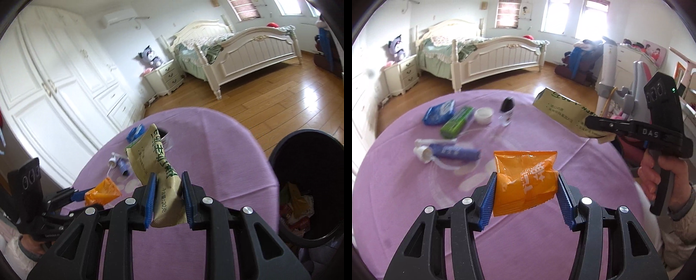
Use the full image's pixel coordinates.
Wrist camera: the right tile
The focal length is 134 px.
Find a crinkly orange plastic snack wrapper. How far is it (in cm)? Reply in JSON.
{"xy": [524, 181], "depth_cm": 10.3}
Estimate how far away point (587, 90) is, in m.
2.166
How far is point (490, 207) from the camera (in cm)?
8.6
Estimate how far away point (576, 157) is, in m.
0.219
